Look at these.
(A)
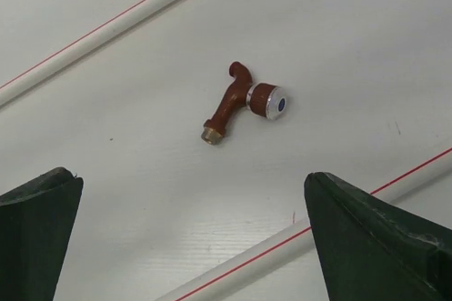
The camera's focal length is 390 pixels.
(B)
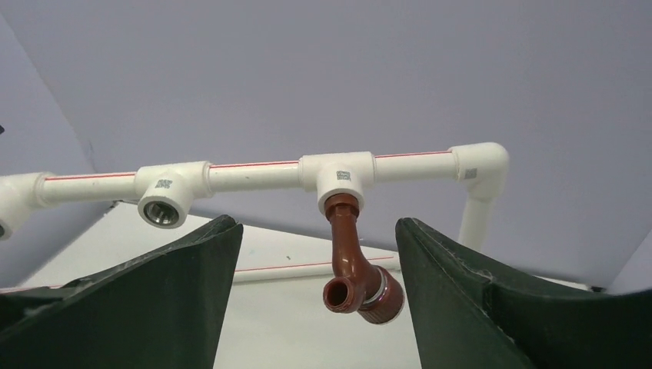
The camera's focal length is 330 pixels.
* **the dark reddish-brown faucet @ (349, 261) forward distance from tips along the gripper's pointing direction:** 18 mm.
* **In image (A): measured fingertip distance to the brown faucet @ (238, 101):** 319 mm.
